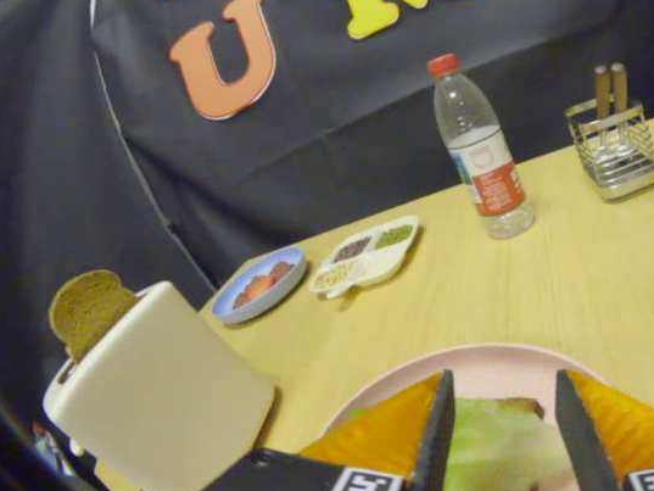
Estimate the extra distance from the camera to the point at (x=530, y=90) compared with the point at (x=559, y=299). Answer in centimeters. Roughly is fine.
by 35 centimeters

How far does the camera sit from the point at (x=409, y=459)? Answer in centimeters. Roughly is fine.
Its depth is about 9 centimeters.

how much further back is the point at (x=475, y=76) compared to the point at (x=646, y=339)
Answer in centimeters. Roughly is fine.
Around 47 centimeters deeper.

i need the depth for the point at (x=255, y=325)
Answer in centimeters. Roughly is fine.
Roughly 61 centimeters.

